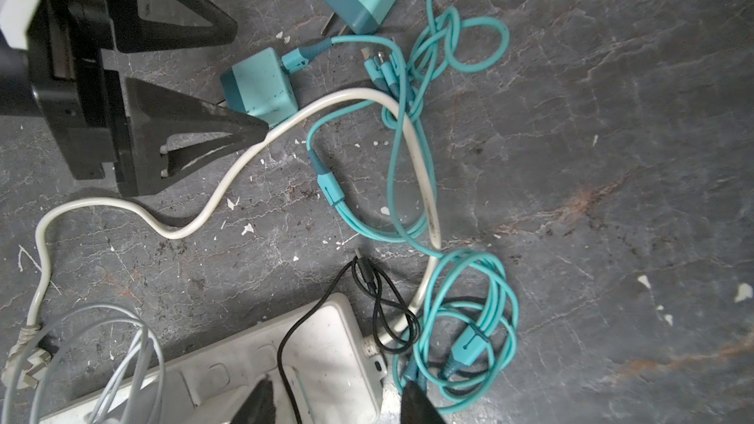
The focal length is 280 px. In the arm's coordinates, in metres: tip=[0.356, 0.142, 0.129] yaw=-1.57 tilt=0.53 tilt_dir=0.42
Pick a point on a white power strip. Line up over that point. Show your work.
White power strip: pixel (213, 377)
Where the gripper would land: (372, 304)
Error right in the picture ≈ -0.111 m
Error up in the picture ≈ -0.048 m
Picture right, in the arm's axes = (cos(yaw), sin(yaw)) = (cos(-1.57), sin(-1.57)) = (0.001, -1.000)
Picture up, in the arm's axes = (-sin(yaw), cos(yaw)) = (1.000, 0.001)
Move = error right · picture right + error up · picture up = -0.111 · (0.001, -1.000) + (-0.048) · (1.000, 0.001) = (-0.048, 0.111) m
Goal = tip + move = (0.356, 0.142) + (-0.048, 0.111) = (0.308, 0.253) m
Length of the move = √((-0.048)² + 0.111²) = 0.121 m
Lined up before moving (within 0.02 m)? 0.121 ≥ 0.02, so no
